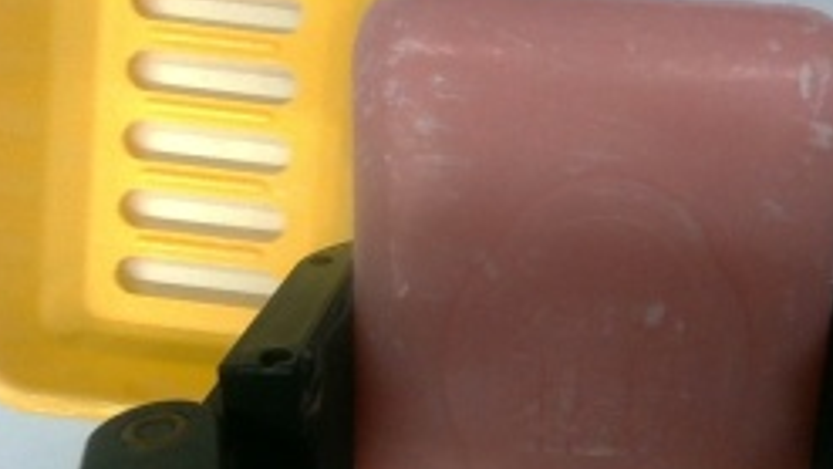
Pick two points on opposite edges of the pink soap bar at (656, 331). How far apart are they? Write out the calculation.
Physical span ≈ 4.6 cm
Endpoints: (354, 319), (825, 339)
Span in the image = √((825 - 354)² + (339 - 319)²) = 471 px
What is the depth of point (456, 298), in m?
0.068
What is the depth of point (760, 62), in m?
0.064
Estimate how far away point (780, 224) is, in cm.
6.6
